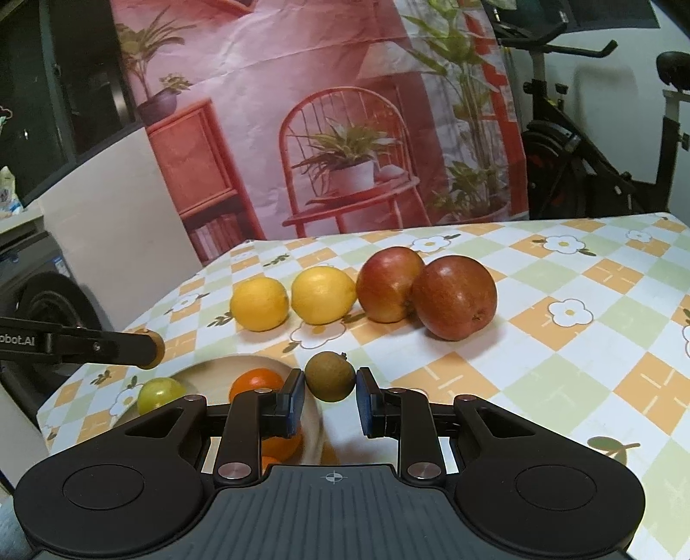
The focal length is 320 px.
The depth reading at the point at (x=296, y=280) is 12 inches.
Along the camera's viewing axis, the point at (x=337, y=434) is 8 inches out.
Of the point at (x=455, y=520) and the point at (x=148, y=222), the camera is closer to the point at (x=455, y=520).
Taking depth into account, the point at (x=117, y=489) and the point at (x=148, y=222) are 50 inches apart.
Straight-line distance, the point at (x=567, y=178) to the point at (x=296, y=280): 47 inches.
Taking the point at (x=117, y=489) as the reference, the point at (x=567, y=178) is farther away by 34 inches.
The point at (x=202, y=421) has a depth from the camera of 3 inches.
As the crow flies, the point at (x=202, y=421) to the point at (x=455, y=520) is 3 inches.
